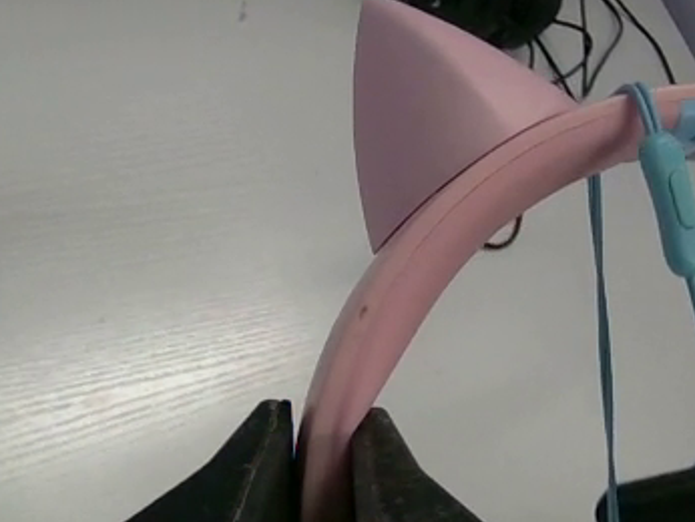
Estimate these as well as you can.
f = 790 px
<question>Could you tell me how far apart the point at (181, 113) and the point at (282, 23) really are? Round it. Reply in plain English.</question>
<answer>The distance is about 4 in.</answer>
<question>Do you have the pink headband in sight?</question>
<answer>yes</answer>
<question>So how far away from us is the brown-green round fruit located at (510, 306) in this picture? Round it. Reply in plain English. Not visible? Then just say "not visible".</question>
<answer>not visible</answer>
